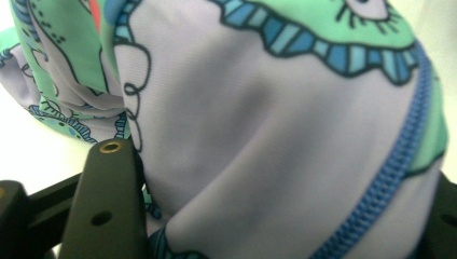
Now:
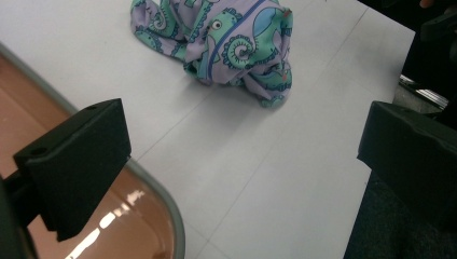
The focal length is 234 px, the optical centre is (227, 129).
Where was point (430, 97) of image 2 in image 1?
out of view
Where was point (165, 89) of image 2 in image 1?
hidden
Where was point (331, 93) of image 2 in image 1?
hidden
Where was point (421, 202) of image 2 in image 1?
on the gripper
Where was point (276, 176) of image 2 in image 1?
out of view
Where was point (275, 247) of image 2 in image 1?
out of view
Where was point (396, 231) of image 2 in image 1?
out of view
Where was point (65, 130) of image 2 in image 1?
on the gripper
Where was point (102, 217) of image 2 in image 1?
out of view
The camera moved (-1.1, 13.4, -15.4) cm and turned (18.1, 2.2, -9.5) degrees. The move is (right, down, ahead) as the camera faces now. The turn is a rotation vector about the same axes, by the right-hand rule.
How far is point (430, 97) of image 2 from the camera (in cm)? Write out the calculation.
Same point in image 1: out of view, so can't triangulate
Depth ≈ 142.8 cm
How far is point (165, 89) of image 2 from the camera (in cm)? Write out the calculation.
Same point in image 1: hidden, so can't triangulate
Depth ≈ 25.6 cm
